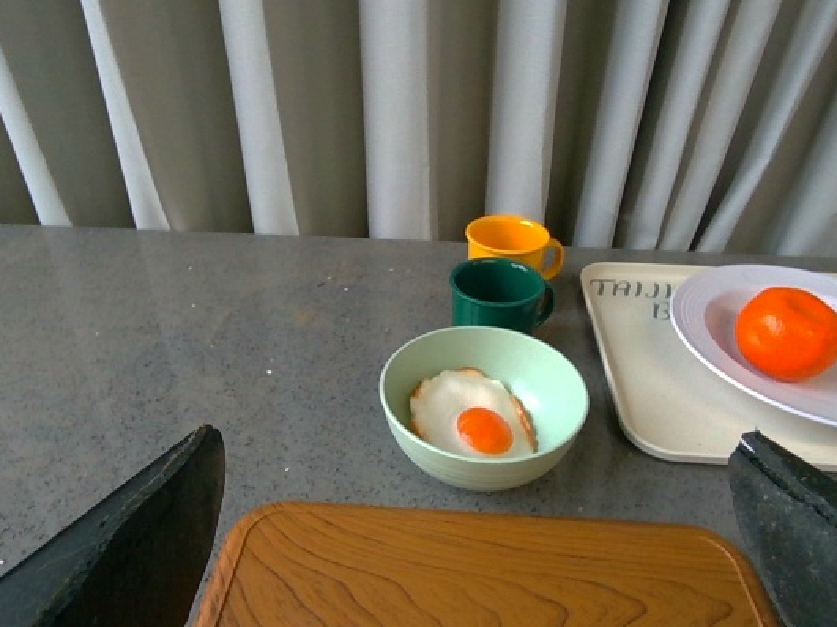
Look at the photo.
Distance of the wooden cutting board from the lens?
Depth: 322 mm.
Could you work out the distance between the green bowl seen at (550, 404) and the wooden cutting board seen at (479, 599)?
Straight line: 147 mm.
Does the green bowl stretch wider than 200 mm?
No.
